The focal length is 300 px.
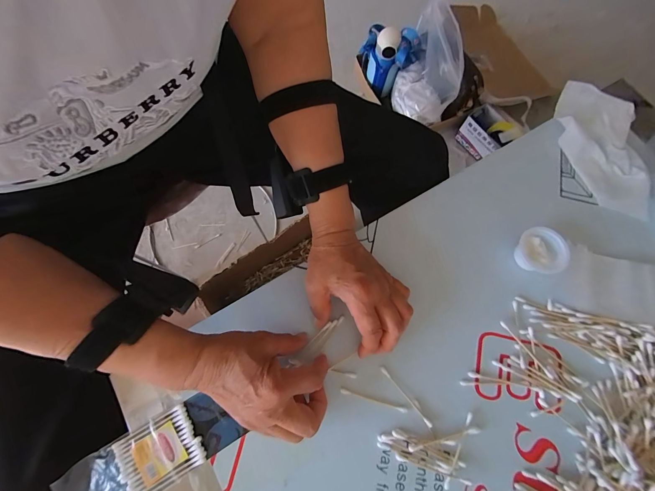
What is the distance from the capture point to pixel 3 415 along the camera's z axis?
279 mm

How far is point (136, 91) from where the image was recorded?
17.5 centimetres

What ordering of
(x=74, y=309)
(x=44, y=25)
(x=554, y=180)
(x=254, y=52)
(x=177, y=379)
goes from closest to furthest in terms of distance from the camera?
(x=44, y=25) → (x=74, y=309) → (x=177, y=379) → (x=254, y=52) → (x=554, y=180)

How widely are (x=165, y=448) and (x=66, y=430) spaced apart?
0.095 metres

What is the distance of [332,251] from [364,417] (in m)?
0.176

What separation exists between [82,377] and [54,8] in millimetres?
328

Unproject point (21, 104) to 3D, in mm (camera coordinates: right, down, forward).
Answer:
(-142, -65, 140)

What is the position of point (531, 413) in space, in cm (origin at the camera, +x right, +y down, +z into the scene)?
(21.3, 17.6, 31.4)

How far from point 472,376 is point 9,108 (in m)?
0.406

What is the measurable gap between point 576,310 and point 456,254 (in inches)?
5.50

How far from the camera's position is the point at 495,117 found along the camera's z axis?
0.863 meters

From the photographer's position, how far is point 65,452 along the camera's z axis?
0.285m

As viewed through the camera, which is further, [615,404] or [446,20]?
[446,20]

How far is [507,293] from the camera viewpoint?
1.145ft

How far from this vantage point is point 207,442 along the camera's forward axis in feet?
0.997

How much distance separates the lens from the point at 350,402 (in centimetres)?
31.7

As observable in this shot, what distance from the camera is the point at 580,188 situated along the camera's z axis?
39.0 cm

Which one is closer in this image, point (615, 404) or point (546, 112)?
point (615, 404)

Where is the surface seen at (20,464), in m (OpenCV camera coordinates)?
(-0.276, 0.196, 0.270)

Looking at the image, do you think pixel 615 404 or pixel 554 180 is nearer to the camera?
pixel 615 404

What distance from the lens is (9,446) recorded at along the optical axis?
10.71 inches

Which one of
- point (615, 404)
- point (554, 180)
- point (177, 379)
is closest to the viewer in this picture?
point (177, 379)
